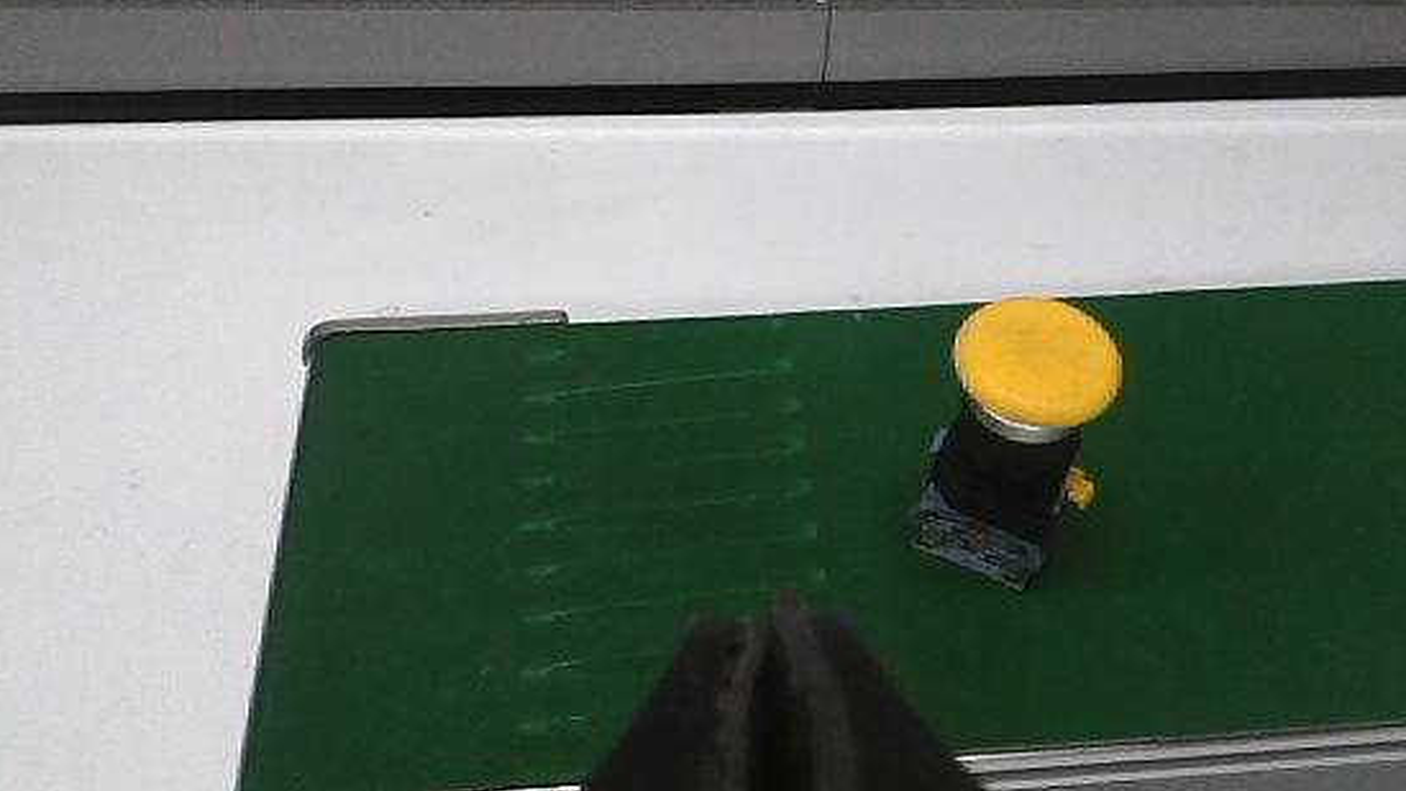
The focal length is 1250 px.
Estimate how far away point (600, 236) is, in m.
0.509
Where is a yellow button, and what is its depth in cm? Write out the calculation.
Location: (1038, 362)
Opposite edges: (956, 362), (1120, 362)
Size in the image = 1120 − 956 = 164 px
True size ≈ 3.7 cm
Depth = focal length × true size / size in the image = 1250 × 3.7 / 164 = 28.2 cm
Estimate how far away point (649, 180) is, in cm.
53.1
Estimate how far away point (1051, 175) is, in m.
0.541
